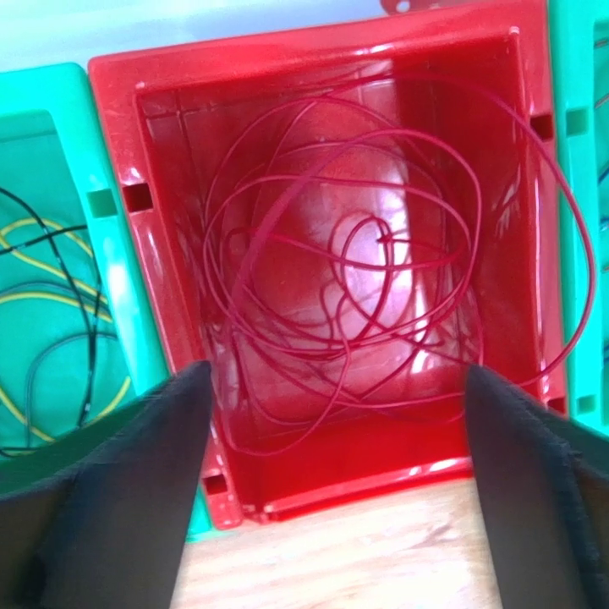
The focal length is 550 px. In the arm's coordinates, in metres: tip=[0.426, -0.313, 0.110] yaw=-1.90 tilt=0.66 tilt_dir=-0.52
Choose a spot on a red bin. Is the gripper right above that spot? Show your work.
Red bin: at (300, 35)
Where the gripper would land: (310, 305)
Error right in the image ≈ -0.008 m
Error up in the image ≈ 0.089 m
Image right, in the arm's axes = (cos(yaw), sin(yaw)) = (cos(-1.90), sin(-1.90)) = (-0.323, -0.946)
Image up, in the arm's axes = (-sin(yaw), cos(yaw)) = (0.946, -0.323)
Move = error right · image right + error up · image up = -0.008 · (-0.323, -0.946) + 0.089 · (0.946, -0.323) = (0.087, -0.021) m
New position = tip + move = (0.426, -0.313) + (0.087, -0.021) = (0.513, -0.334) m
Length of the move = √(0.087² + (-0.021)²) = 0.089 m
Lined up (within 0.02 m)? 0.089 ≥ 0.02, so no
